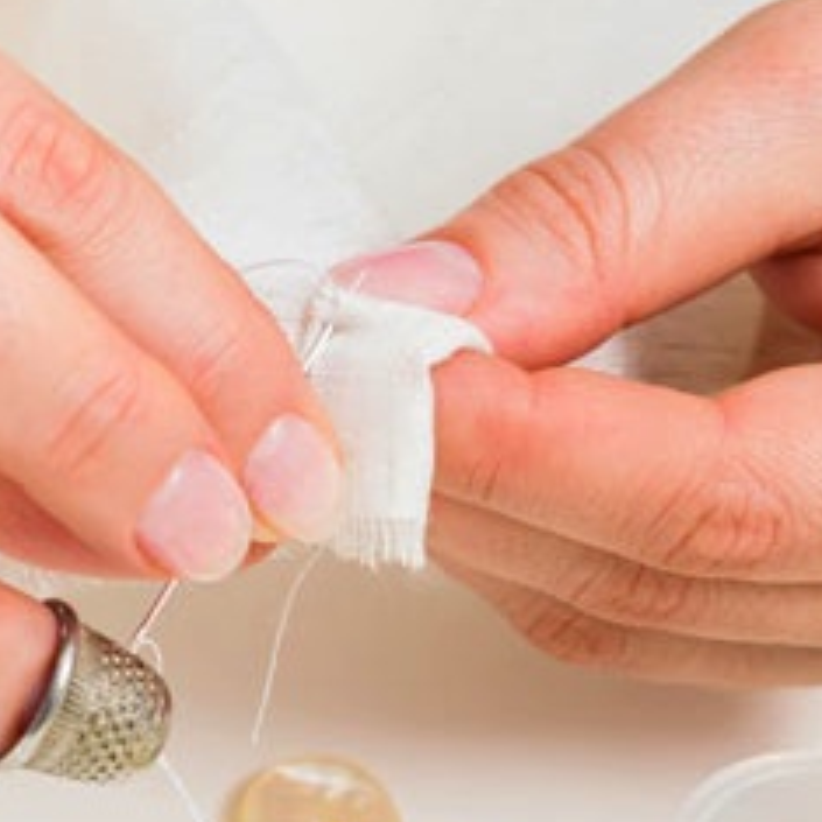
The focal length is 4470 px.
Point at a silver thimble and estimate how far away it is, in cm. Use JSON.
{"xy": [92, 711], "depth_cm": 45.4}
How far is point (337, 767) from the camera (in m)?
0.525
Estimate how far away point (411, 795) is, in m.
0.525
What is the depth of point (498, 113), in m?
0.565
